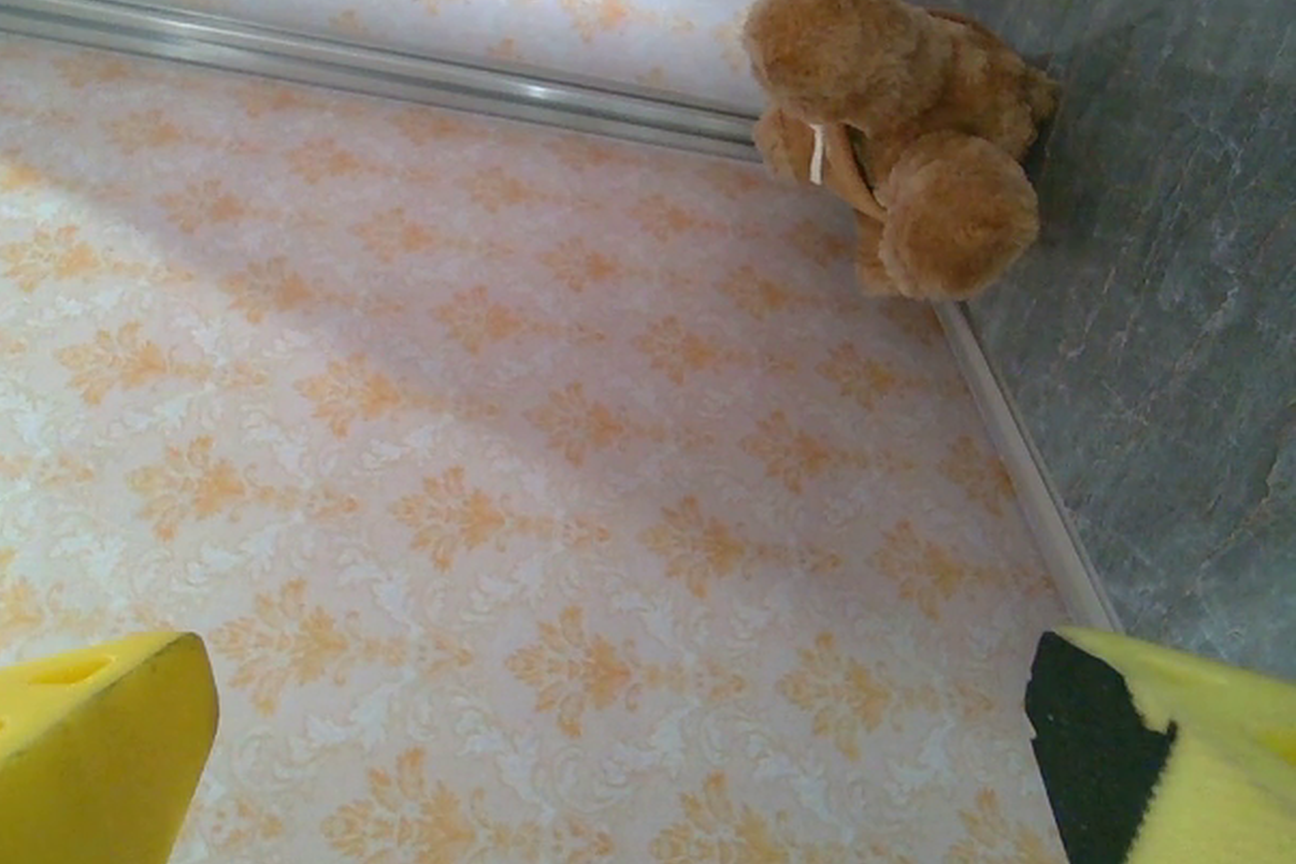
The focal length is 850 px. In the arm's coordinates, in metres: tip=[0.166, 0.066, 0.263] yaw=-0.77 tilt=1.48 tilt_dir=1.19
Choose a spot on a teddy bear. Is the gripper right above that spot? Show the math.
Teddy bear: at (899, 132)
Where the gripper would land: right of the image
Offset right in the image ≈ -0.121 m
Offset up in the image ≈ 0.343 m
Image right, in the arm's axes = (cos(yaw), sin(yaw)) = (cos(-0.77), sin(-0.77)) = (0.718, -0.696)
Image up, in the arm's axes = (-sin(yaw), cos(yaw)) = (0.696, 0.718)
Move = offset right × image right + offset up × image up = -0.121 × (0.718, -0.696) + 0.343 × (0.696, 0.718) = (0.152, 0.330) m
Goal = tip + move = (0.166, 0.066) + (0.152, 0.330) = (0.318, 0.396) m
Distance to move = √(0.152² + 0.330²) = 0.363 m
Lined up (within 0.02 m)? 0.363 ≥ 0.02, so no
